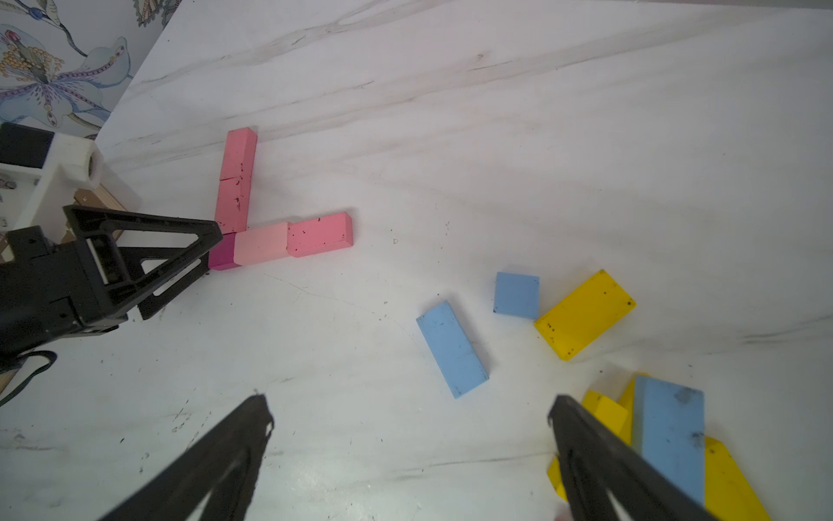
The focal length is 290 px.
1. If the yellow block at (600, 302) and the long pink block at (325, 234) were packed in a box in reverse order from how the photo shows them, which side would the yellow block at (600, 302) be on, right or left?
left
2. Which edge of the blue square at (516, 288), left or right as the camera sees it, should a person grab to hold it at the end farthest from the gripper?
right
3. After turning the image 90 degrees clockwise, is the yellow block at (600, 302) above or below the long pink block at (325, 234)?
below
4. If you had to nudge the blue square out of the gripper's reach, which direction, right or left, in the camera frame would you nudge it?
right
